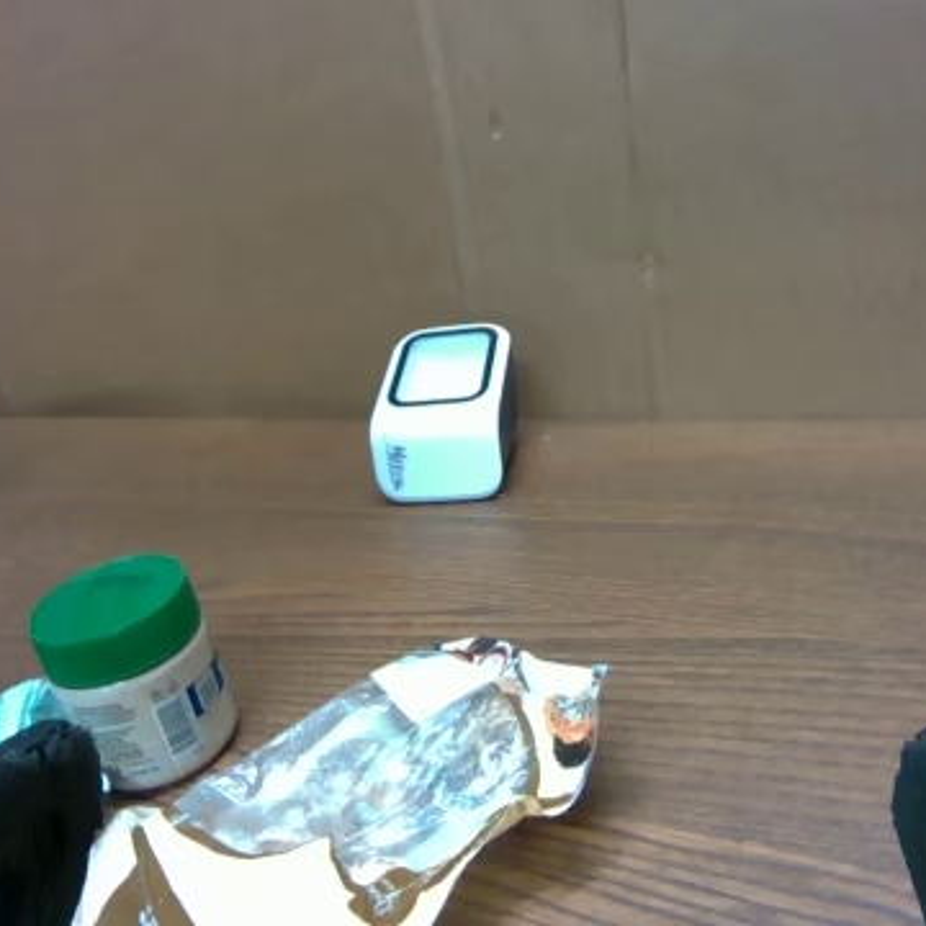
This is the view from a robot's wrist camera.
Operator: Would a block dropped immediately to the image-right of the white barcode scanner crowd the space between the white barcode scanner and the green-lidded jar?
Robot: No.
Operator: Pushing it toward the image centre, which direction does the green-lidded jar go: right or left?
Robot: Right.
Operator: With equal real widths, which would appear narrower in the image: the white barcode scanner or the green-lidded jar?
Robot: The white barcode scanner.
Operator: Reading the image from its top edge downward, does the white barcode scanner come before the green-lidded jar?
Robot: Yes.
